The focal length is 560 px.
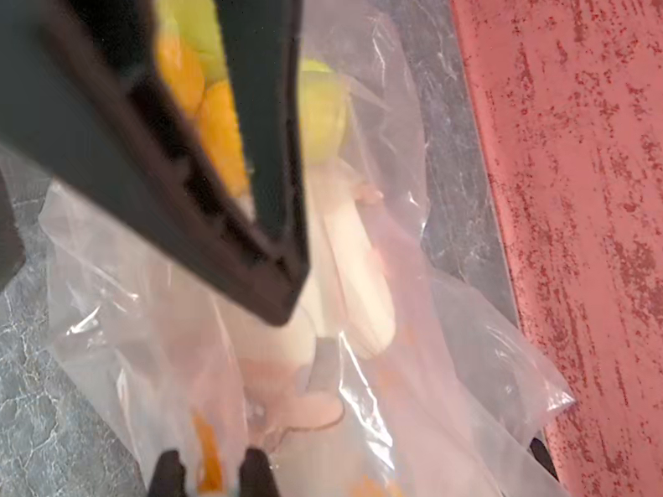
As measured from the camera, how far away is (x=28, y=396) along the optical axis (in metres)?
0.286

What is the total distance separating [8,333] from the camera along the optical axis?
283 mm

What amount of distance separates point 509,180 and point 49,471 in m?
0.540

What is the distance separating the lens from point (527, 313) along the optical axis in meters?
0.660

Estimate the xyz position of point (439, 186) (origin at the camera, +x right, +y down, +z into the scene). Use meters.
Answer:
(0.100, -0.060, 0.587)

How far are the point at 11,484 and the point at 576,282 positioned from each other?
1.752ft

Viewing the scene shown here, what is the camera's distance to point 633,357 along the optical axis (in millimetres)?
595

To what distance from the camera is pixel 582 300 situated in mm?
622

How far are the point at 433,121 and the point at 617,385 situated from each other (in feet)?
0.922

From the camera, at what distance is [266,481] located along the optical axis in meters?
0.090

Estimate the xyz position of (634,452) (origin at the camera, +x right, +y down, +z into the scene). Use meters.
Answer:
(0.257, 0.163, 0.596)

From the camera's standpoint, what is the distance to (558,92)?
630 millimetres

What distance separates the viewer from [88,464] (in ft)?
1.000

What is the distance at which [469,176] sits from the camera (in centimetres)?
62.9

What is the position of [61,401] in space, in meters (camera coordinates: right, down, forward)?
(-0.149, 0.078, 0.299)
